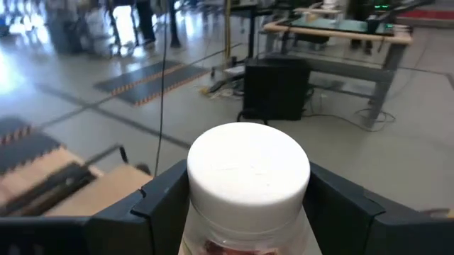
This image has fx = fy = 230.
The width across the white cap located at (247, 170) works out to 4 cm.
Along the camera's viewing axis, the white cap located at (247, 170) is 9 cm out.
